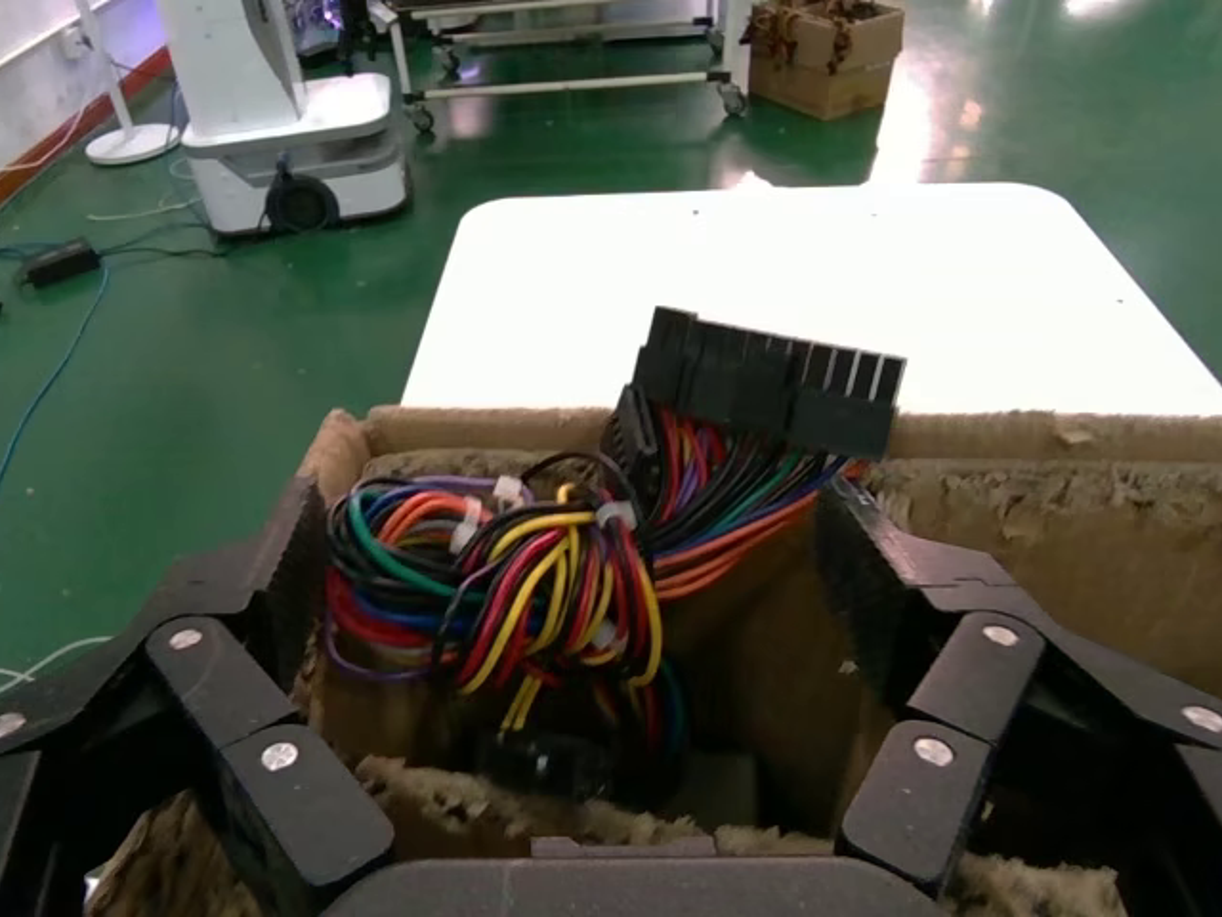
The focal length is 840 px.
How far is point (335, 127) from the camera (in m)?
2.23
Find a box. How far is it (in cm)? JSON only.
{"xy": [825, 52], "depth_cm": 256.1}
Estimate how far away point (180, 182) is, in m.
2.85
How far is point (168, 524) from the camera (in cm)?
166.1
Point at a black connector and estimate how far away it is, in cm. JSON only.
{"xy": [71, 258], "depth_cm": 244.2}
